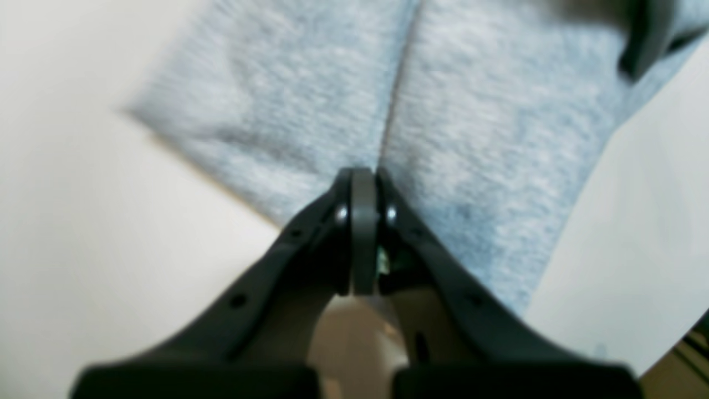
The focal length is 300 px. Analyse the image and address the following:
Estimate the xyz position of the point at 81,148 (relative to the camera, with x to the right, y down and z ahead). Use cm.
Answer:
(-12.7, -2.4, 14.1)

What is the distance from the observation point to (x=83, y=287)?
0.512 ft

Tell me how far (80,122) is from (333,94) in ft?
0.386

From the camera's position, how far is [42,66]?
134 millimetres

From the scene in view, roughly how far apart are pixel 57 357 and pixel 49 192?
0.097 metres

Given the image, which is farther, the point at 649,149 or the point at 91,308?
the point at 91,308

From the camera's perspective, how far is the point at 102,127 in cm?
13.8

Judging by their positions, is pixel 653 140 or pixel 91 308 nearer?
pixel 653 140

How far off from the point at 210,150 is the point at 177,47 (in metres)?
0.044

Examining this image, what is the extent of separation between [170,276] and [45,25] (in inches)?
4.79

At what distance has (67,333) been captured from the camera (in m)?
0.163

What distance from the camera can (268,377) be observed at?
0.129 ft

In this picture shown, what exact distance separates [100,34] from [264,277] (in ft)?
0.453

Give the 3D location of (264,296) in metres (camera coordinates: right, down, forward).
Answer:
(-0.019, 0.020, 0.064)

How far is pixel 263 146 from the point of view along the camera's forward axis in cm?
13.3

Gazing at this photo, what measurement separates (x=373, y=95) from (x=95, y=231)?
0.149 meters

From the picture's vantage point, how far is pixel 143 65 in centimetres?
13.1

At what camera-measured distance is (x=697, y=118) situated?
10.6cm

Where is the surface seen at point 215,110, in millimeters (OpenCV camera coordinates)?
(-60, -39, 132)

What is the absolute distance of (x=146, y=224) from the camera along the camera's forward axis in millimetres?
146

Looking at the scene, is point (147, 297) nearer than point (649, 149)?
No
